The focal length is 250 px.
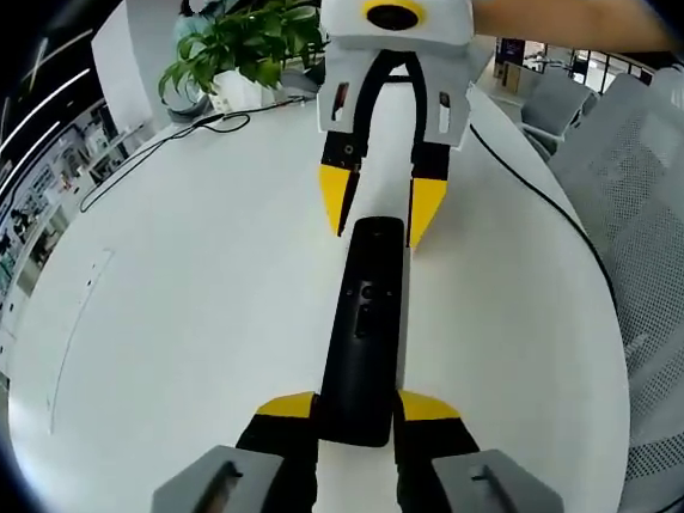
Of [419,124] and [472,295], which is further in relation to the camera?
[472,295]

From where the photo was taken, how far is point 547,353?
115 millimetres

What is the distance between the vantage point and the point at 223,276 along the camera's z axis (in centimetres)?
19.0

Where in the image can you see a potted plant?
(245, 46)

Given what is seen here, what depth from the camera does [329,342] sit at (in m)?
0.142

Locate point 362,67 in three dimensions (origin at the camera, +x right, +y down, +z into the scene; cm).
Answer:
(1.0, -11.1, 11.7)

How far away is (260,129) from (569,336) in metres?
0.502

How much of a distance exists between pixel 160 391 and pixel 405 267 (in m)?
0.207

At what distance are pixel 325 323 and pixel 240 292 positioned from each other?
72 millimetres

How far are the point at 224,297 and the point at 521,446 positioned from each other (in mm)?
227

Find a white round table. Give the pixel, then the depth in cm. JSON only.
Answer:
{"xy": [178, 284], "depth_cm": 19.2}

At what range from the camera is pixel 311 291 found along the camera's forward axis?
6.77 inches

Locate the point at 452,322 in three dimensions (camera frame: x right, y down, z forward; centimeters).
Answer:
(6.9, 4.1, 14.3)

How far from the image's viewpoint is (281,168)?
0.285 m

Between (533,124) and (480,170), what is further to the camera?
(533,124)

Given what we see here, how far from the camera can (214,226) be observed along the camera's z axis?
9.17 inches

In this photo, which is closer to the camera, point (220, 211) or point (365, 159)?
point (220, 211)

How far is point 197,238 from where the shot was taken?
0.740ft

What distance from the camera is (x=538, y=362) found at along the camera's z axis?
0.372 ft
